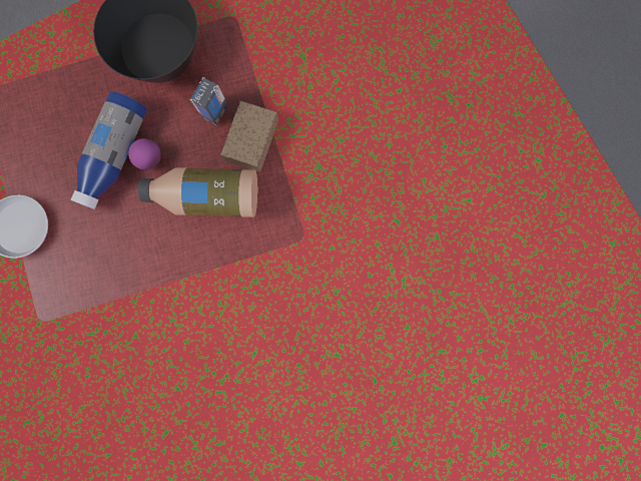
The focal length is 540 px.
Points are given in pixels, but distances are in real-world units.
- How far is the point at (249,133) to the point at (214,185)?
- 0.087 m
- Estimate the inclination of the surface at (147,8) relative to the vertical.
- 20 degrees
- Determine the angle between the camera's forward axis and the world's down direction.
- 7 degrees
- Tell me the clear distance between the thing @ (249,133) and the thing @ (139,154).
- 0.081 m
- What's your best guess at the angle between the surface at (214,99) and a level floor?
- 89 degrees
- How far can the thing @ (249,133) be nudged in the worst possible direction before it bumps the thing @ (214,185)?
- 0.005 m
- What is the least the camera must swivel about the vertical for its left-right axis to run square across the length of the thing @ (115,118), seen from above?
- 26 degrees
